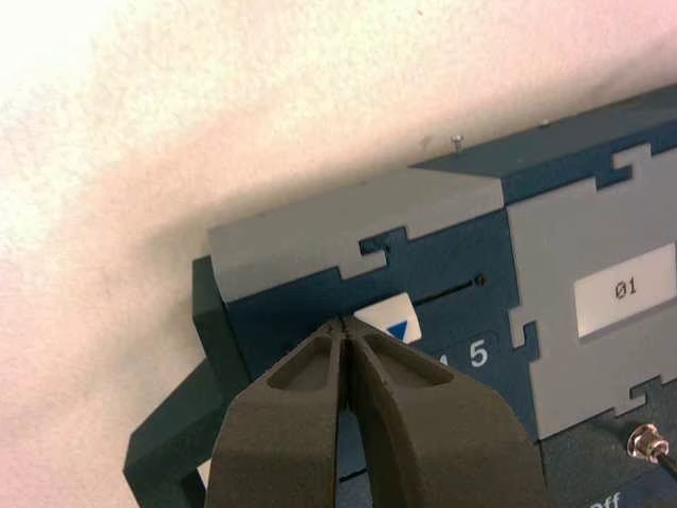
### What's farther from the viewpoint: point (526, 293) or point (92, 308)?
Point (92, 308).

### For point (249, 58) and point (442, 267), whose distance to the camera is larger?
Point (249, 58).

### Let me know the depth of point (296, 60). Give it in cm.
Approximately 21.2cm.

